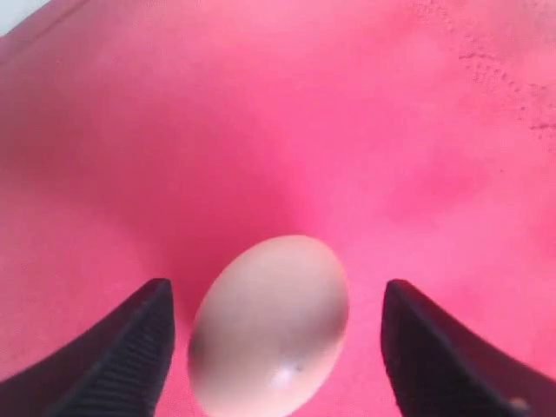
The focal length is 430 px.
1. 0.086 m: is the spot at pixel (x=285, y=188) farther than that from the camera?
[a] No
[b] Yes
[b]
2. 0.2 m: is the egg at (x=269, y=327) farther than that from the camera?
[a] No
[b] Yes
[a]
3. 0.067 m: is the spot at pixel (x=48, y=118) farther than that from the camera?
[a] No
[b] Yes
[b]
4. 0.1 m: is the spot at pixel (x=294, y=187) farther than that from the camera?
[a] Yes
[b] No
[a]
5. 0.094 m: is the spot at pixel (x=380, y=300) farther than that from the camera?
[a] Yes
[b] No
[a]
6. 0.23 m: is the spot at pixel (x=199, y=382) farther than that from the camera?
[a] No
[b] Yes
[a]
